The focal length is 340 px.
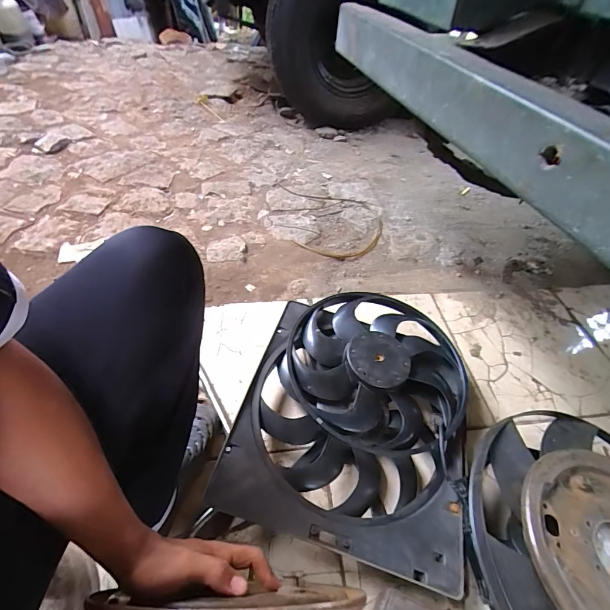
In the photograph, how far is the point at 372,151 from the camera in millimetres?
1423

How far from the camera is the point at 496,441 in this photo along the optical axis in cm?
59.1

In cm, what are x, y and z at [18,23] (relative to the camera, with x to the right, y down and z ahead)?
(-134.2, -132.0, 159.3)

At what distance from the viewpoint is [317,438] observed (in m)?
0.67

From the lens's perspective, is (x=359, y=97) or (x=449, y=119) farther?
(x=359, y=97)

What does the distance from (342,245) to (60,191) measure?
90.2 cm

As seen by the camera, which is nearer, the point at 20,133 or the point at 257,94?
the point at 20,133

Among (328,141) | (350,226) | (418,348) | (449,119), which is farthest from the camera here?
(328,141)

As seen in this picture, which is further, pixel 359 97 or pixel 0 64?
pixel 0 64

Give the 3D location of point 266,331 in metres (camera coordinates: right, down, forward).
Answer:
(-0.098, 0.067, 0.859)

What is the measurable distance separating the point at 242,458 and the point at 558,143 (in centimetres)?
62.6

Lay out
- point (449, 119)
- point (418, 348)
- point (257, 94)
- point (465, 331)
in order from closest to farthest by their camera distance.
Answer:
1. point (449, 119)
2. point (418, 348)
3. point (465, 331)
4. point (257, 94)

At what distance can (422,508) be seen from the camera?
1.904ft

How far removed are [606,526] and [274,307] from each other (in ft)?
2.43

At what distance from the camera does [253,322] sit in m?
0.87

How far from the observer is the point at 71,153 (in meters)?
1.20

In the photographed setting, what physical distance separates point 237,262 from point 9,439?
2.412ft

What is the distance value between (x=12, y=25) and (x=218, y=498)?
2.27 m

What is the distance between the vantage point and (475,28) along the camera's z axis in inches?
22.43

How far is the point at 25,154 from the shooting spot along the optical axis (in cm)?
113.8

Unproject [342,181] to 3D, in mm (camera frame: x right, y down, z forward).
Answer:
(141, -461, 1273)

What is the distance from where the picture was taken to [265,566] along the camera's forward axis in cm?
36.2

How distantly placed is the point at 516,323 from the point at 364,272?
1.380 feet
